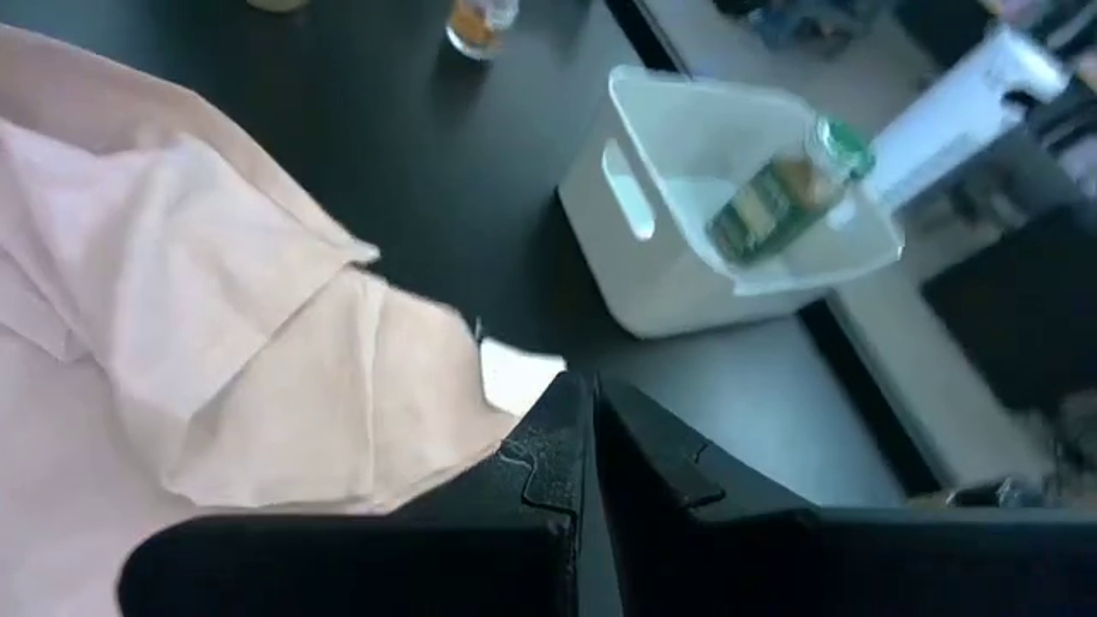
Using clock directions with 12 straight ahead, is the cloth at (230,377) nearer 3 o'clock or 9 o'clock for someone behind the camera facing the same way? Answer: 9 o'clock
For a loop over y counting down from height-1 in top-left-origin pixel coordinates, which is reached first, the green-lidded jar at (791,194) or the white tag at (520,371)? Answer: The white tag
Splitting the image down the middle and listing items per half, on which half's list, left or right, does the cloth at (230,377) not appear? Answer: Right
